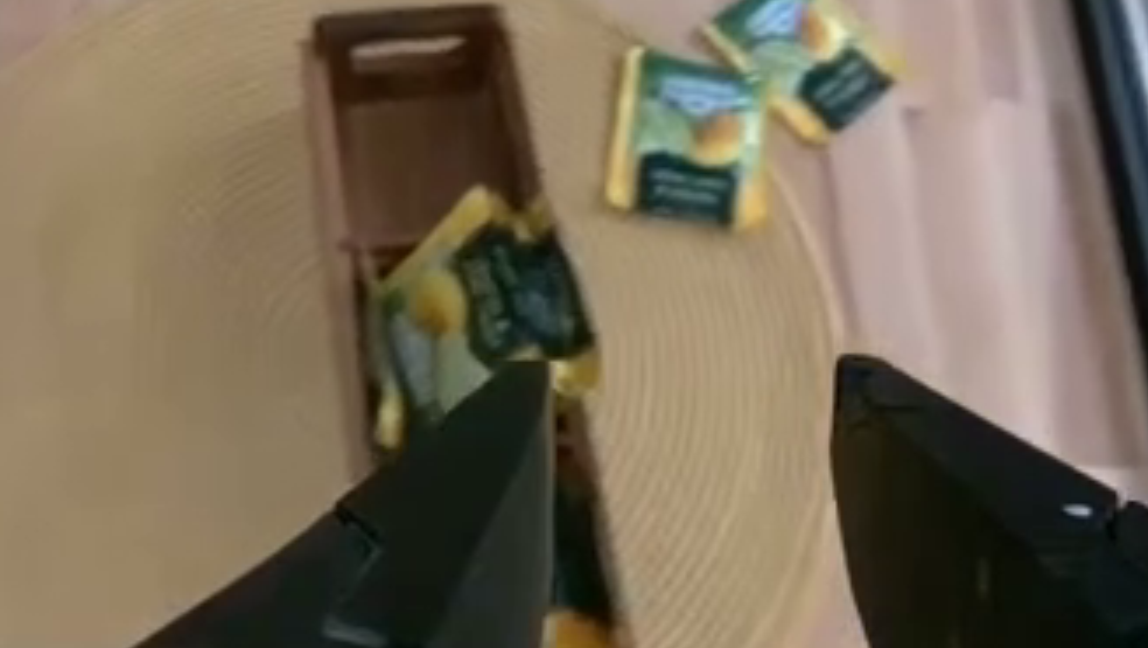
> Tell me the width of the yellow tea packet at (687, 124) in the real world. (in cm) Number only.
6.4
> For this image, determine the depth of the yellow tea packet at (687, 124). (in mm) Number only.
485
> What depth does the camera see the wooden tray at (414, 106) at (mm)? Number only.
459
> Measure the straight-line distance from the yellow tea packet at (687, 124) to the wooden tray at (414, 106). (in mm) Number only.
115
